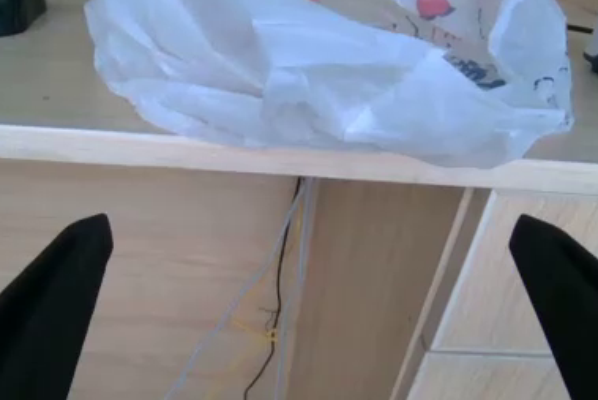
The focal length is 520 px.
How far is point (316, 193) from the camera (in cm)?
75.7
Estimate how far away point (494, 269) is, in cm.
32.7
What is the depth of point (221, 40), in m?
0.224
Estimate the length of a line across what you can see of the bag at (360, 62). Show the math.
True size ≈ 28.6 cm
Edge pixels: (95, 62), (567, 62)
Apparent size = 567 - 95 = 472 px
